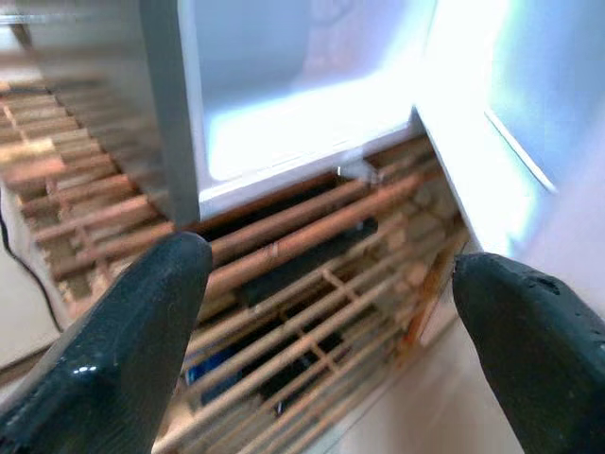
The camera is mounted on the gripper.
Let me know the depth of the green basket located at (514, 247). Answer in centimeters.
no green basket visible
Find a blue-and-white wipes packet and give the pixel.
not in the image
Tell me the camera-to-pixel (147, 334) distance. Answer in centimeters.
approx. 6.5 cm
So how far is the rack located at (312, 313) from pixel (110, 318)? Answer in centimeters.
approx. 41.7 cm
